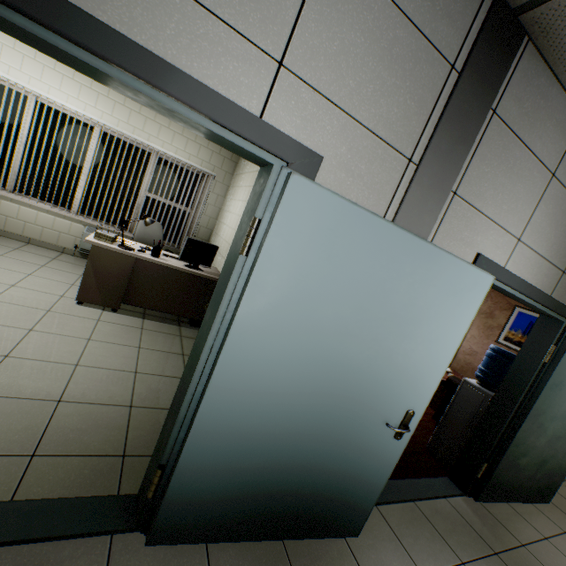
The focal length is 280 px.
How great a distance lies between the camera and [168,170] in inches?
221

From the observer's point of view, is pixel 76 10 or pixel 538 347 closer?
pixel 76 10

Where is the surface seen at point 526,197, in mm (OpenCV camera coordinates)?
(1689, -592, 1962)

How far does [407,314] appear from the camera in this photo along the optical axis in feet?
5.24

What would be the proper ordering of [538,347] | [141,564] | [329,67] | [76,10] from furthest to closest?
[538,347] → [141,564] → [329,67] → [76,10]

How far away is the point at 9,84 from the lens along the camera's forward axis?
430 centimetres

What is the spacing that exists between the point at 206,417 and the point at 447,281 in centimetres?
150

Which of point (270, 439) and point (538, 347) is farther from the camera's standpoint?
point (538, 347)

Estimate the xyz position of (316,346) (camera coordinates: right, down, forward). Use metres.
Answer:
(0.17, 0.33, 1.47)

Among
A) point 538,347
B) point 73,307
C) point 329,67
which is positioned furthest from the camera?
point 73,307

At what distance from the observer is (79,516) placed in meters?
1.50

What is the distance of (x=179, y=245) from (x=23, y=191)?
8.79ft

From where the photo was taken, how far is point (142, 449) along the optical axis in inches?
80.5

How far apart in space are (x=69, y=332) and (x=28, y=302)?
754 millimetres

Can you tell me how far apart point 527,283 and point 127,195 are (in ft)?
20.2

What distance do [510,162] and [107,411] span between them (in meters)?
3.38

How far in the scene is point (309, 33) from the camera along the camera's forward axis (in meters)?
1.15

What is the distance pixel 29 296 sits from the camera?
338cm

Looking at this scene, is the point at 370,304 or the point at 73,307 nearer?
the point at 370,304

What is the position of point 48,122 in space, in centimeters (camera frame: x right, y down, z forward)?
(-394, -270, 475)

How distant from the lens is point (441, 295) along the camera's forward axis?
1638 mm

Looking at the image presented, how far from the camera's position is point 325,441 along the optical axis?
5.49ft

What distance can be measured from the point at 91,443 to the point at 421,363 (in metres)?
2.25
